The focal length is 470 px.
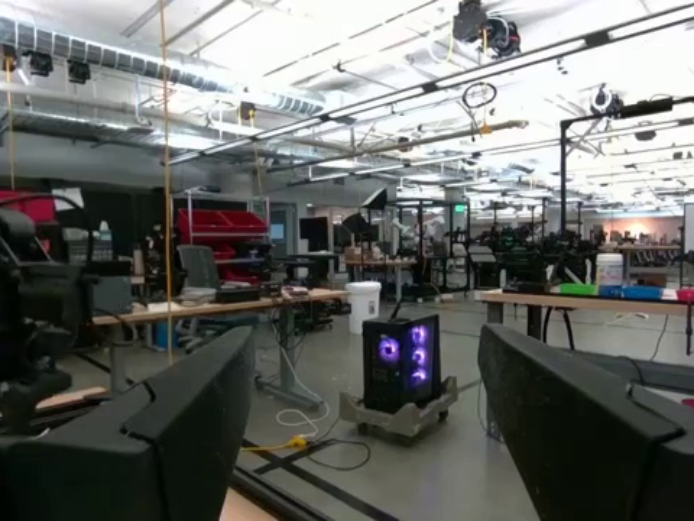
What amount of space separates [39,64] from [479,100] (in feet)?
12.122

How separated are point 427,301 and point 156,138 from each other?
318.1 cm

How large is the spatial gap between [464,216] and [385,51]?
1.834 metres

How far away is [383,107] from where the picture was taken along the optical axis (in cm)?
467.1

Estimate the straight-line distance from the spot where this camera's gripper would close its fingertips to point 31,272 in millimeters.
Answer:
535

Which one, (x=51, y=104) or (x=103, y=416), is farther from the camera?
(x=51, y=104)

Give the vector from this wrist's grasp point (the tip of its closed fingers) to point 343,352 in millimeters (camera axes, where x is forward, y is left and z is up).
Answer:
(3739, 39, -735)

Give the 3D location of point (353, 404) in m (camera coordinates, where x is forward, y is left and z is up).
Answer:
(2.478, -0.031, -0.762)

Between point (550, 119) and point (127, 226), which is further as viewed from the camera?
point (550, 119)

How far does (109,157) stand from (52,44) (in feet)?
5.229

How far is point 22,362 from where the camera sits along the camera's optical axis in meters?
0.523

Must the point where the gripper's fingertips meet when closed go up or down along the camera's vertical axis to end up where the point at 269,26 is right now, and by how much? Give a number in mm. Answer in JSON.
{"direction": "up", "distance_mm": 1739}

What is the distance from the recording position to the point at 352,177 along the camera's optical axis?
16.284 feet

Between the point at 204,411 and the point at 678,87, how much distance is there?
5.288 meters

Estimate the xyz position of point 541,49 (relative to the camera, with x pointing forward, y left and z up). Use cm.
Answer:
(343.1, -139.4, 151.4)

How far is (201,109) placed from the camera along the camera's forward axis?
439.6 centimetres

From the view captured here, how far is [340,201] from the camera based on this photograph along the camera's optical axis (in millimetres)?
4928

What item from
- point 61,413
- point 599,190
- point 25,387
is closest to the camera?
point 25,387

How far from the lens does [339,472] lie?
1.983 meters

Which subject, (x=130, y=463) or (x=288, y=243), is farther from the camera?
(x=288, y=243)

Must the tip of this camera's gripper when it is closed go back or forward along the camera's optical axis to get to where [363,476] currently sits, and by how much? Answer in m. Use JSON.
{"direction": "forward", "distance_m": 1.838}

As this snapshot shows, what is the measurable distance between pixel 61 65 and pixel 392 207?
320.6 centimetres

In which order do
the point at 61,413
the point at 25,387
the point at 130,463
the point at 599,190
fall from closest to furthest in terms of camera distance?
the point at 130,463 → the point at 25,387 → the point at 61,413 → the point at 599,190

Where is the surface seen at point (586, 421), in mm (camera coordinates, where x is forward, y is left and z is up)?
(71, -35, -24)

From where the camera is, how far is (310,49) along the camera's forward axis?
3.732 meters

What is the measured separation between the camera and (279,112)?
451.2cm

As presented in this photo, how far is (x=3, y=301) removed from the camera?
50.3 centimetres
